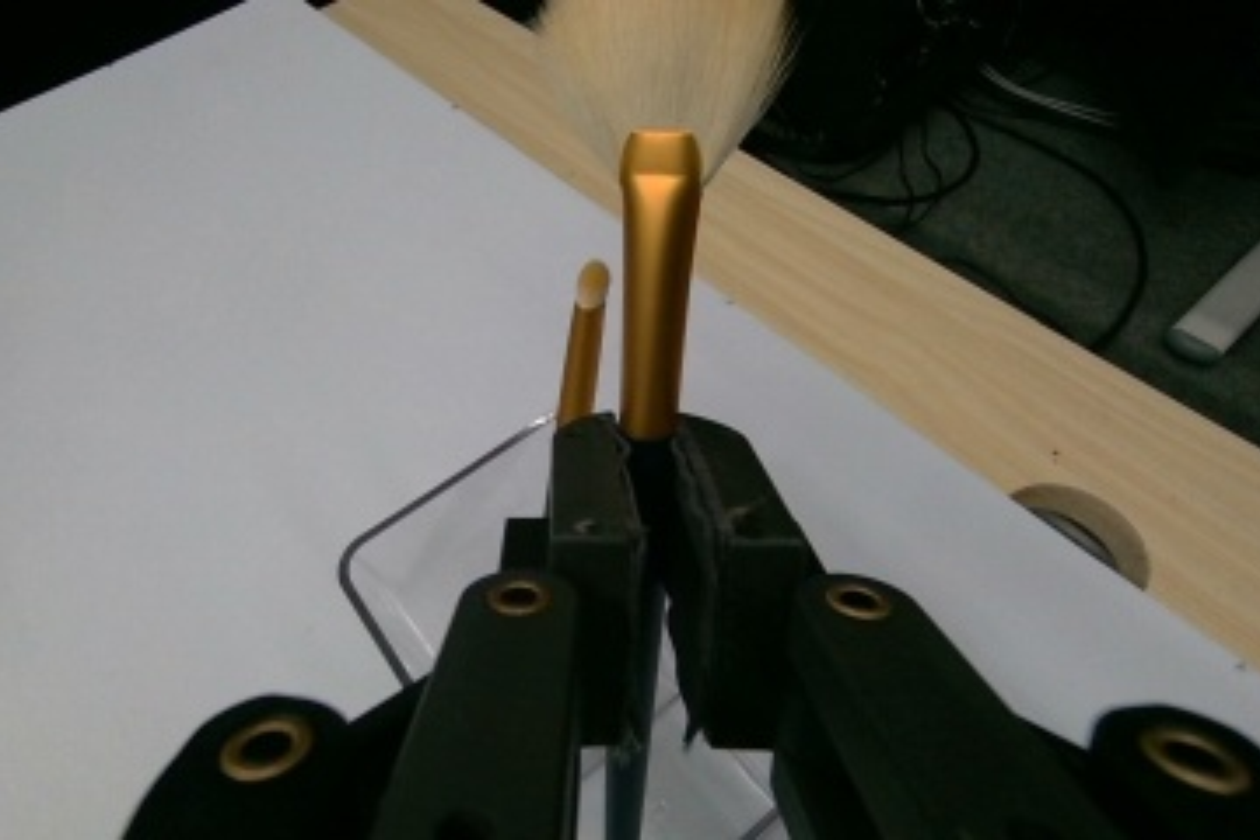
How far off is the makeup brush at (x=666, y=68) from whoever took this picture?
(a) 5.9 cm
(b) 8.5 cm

b

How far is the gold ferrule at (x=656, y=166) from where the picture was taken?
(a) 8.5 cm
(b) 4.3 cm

a

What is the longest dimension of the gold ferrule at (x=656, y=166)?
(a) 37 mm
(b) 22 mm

a

